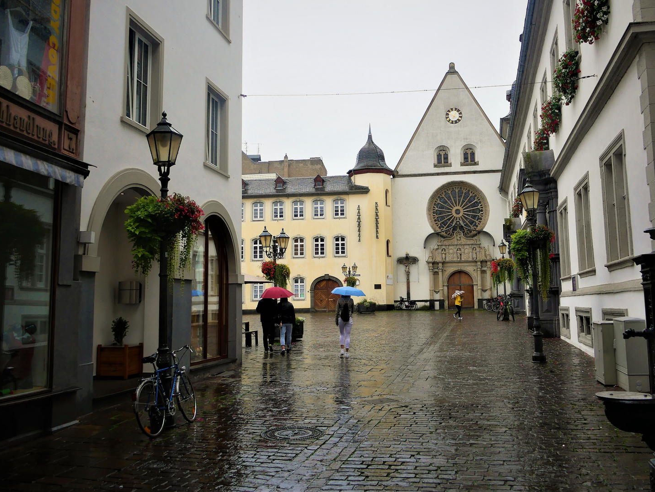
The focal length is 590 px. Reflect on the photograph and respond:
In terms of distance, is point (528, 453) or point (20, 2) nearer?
point (528, 453)

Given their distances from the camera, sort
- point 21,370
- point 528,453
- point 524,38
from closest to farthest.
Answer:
point 528,453, point 21,370, point 524,38

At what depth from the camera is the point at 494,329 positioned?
23620 millimetres

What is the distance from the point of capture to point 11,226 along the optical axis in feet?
23.4

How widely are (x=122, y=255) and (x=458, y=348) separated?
9.58 m

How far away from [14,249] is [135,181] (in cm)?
283

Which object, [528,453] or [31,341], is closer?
[528,453]

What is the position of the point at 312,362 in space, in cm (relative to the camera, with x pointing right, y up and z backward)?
(-36, -279, -1401)

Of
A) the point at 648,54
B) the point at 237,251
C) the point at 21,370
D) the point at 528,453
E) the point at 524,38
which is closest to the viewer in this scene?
the point at 528,453

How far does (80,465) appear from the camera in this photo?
587 cm

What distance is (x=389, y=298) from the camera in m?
47.9

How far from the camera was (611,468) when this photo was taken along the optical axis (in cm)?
519

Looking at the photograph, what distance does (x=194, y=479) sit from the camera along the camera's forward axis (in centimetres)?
535

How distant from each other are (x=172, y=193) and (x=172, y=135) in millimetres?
3497

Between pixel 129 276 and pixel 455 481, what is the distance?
8088mm

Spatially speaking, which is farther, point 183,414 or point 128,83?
point 128,83

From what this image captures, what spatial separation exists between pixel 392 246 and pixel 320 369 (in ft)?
123

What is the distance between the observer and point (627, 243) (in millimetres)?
10773

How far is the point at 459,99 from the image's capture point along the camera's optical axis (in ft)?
162

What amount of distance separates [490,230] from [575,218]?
108 feet

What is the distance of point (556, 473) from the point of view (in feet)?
16.9

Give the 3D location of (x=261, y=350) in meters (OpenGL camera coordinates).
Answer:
(-1.98, -3.13, -17.59)

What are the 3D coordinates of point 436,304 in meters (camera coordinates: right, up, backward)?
(8.93, -4.82, -47.71)
